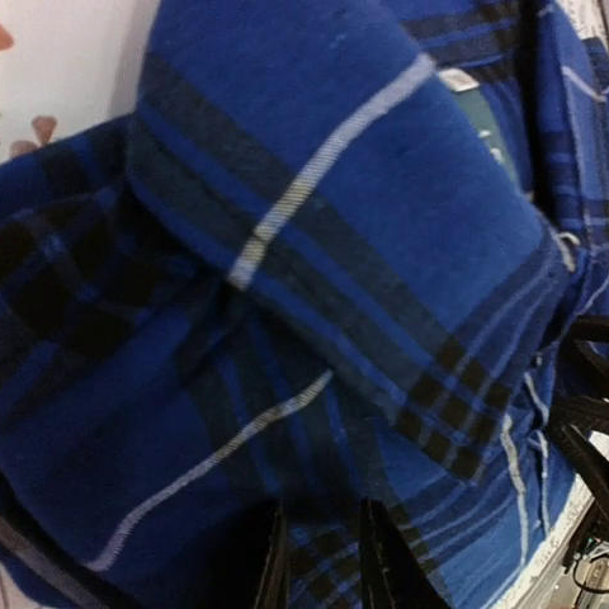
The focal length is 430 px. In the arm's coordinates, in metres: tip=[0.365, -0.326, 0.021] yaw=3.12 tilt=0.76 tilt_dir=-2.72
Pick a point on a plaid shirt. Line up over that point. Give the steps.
Plaid shirt: pixel (274, 284)
Where the gripper would land: (324, 517)
Error right in the picture ≈ -0.019 m
Error up in the picture ≈ 0.058 m
Picture right, in the arm's axes = (cos(yaw), sin(yaw)) = (cos(3.12), sin(3.12)) = (-1.000, 0.022)
Picture up, in the arm's axes = (-sin(yaw), cos(yaw)) = (-0.022, -1.000)
Move = error right × picture right + error up × picture up = -0.019 × (-1.000, 0.022) + 0.058 × (-0.022, -1.000) = (0.018, -0.058) m
Target = tip + move = (0.365, -0.326) + (0.018, -0.058) = (0.383, -0.384) m
Distance to move = √(0.018² + (-0.058)²) = 0.061 m
Lined up before moving (within 0.02 m)? 0.061 ≥ 0.02, so no
